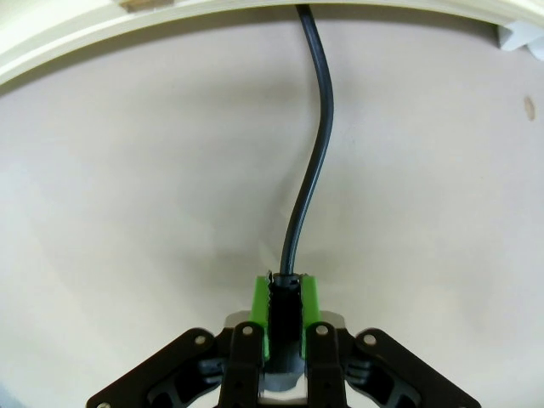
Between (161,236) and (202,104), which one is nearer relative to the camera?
(202,104)

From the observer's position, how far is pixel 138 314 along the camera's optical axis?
0.670 feet

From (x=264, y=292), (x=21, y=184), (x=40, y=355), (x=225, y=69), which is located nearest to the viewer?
(x=264, y=292)

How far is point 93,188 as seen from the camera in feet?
0.583

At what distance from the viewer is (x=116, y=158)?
0.561ft

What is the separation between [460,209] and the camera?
16.4 cm

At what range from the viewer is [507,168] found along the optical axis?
0.504 feet

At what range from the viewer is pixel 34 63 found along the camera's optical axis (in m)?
0.113

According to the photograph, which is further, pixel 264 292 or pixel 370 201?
pixel 370 201

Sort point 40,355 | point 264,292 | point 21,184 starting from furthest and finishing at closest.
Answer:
point 40,355, point 21,184, point 264,292

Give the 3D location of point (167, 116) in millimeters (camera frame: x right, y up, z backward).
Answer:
(-60, 54, -162)

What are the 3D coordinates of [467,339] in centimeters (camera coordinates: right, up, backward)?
(15.2, -9.9, -19.2)

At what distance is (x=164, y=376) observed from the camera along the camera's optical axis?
0.082 m

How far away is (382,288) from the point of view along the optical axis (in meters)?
0.183

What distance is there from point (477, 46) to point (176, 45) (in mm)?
176

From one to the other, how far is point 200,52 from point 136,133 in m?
0.060

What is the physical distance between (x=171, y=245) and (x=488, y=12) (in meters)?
0.210

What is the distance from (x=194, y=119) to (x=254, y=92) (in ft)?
0.120

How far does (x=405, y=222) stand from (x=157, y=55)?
17.3 cm

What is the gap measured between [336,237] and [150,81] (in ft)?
0.464

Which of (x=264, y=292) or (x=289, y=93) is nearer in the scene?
(x=264, y=292)

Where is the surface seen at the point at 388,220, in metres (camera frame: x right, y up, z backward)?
(0.067, -0.005, -0.170)

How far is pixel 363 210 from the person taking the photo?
0.556ft
